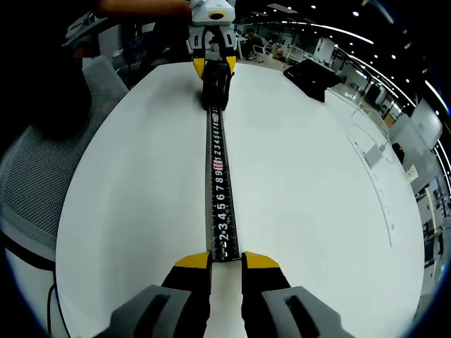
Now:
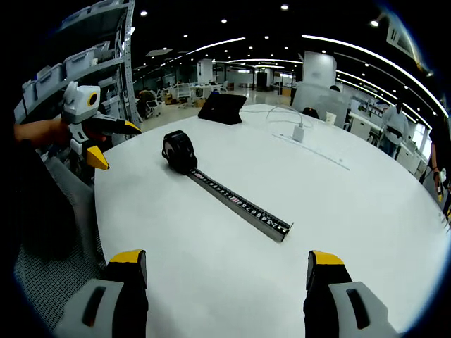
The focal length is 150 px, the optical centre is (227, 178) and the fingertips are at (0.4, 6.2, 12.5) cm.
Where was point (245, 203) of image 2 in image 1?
[224, 178]
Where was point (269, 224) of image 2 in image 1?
[217, 219]
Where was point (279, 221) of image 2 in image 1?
[231, 226]
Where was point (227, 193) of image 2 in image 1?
[219, 153]
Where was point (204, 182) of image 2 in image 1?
[213, 126]
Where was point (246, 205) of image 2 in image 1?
[222, 183]
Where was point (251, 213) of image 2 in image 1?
[215, 193]
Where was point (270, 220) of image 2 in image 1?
[223, 217]
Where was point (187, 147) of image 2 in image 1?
[218, 79]
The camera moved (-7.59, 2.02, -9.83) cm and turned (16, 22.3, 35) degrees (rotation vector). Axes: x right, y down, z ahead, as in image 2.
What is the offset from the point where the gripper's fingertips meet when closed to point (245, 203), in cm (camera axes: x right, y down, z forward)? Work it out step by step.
In image 1: (224, 178)
Lens distortion: small
With the camera's turn undone = (224, 178) rotated by (-16, -22.3, -35) degrees = (179, 242)
Parallax in x = 179 - 245 = -66 px
Pixels from centre = 179 - 227 = -48 px
Depth = (focal length × move right - pixels from centre × move ahead) / parallax = (150 × (-7.59) - (-48) × (-9.83)) / (-66) = (-1138.5 - 471.84) / (-66) = -1610.34 / (-66) = 24.4 cm
Right of the camera = (x - centre x) × depth / focal length = (245 - 227) × 24.4 / 150 = 2.9 cm
Down from the camera = (y - centre y) × depth / focal length = (203 - 178) × 24.4 / 150 = 4.1 cm
Offset = (right, down, depth) - fingertips = (2.9, 4.1, 24.4) - (0.4, 6.2, 12.5) = (2.5, -2.1, 11.9) cm
Is that point where the fingertips would close? no
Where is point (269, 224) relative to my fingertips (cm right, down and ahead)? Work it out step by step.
In image 1: (217, 219)
Lens distortion: small
With the camera's turn undone = (217, 219) rotated by (-16, -22.3, -35) degrees = (199, 290)
Parallax in x = 199 - 269 = -70 px
Pixels from centre = 199 - 227 = -28 px
Depth = (focal length × move right - pixels from centre × move ahead) / parallax = (150 × (-7.59) - (-28) × (-9.83)) / (-70) = (-1138.5 - 275.24) / (-70) = -1413.74 / (-70) = 20.2 cm
Right of the camera ≈ 6.1 cm
Down from the camera ≈ 6.7 cm
Offset = (right, down, depth) - fingertips = (6.1, 6.7, 20.2) - (0.4, 6.2, 12.5) = (5.7, 0.5, 7.7) cm
Is that point where the fingertips would close? no
